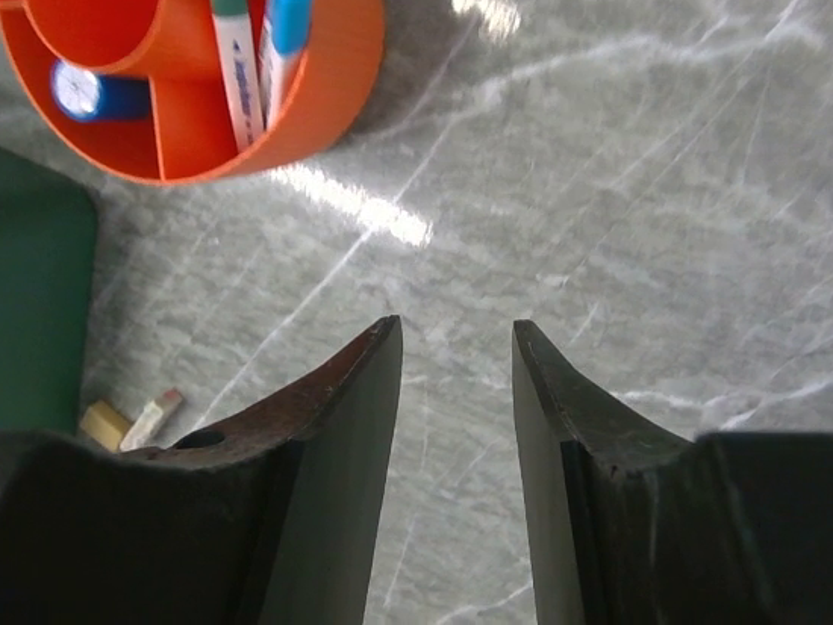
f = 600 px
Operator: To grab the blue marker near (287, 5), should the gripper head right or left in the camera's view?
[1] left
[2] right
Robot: 1
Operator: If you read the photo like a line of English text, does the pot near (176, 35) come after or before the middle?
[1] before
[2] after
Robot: 1
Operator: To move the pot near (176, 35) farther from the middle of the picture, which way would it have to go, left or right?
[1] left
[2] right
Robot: 1
